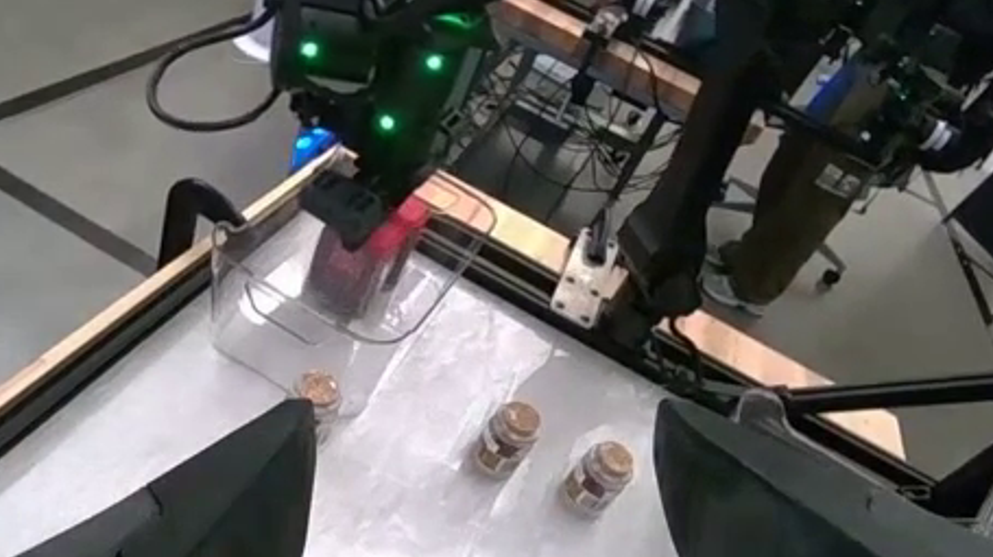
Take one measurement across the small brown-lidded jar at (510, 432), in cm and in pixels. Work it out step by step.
Real size: about 6.9 cm
Edge pixels: (484, 472), (529, 404)
Apparent size = sqrt((529 - 484)^2 + (472 - 404)^2) = 82 px
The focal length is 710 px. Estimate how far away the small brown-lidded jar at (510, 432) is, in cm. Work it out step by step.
Distance from the camera = focal length * real size / apparent size = 710 * 6.9 / 82 = 59.7 cm
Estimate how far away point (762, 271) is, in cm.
250.8
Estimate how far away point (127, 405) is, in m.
0.524
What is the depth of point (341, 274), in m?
0.657
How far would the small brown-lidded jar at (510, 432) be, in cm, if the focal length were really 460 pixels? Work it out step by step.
Distance from the camera = focal length * real size / apparent size = 460 * 6.9 / 82 = 38.7 cm
